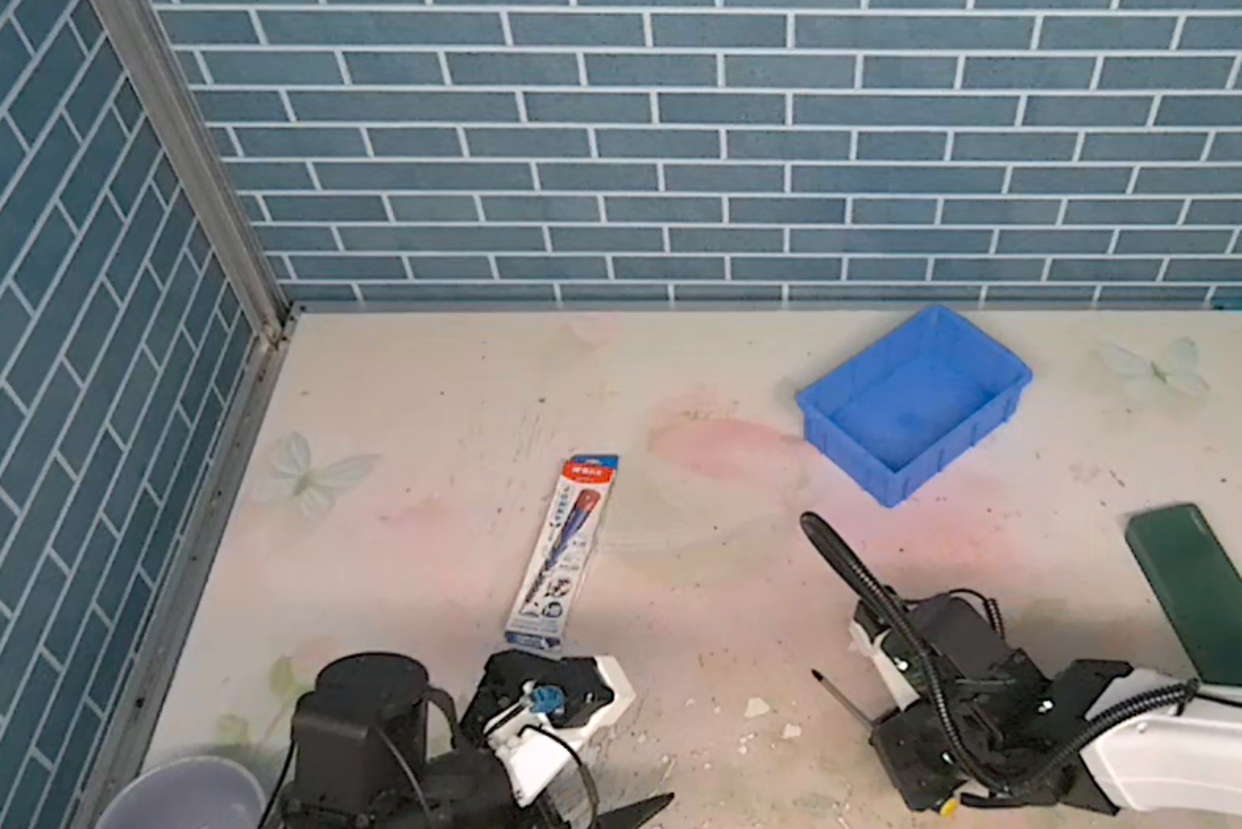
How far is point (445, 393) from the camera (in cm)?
115.9
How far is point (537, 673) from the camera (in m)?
0.730
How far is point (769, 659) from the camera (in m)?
0.977
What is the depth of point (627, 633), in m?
0.989
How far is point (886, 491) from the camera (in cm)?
105.5
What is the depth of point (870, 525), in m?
1.067
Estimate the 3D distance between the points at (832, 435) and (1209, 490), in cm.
36.2
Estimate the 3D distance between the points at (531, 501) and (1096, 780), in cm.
60.7
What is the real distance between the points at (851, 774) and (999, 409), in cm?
38.3
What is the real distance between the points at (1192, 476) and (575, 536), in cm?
58.0
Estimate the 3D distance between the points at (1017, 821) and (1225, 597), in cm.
27.5
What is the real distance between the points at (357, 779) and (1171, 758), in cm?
41.3
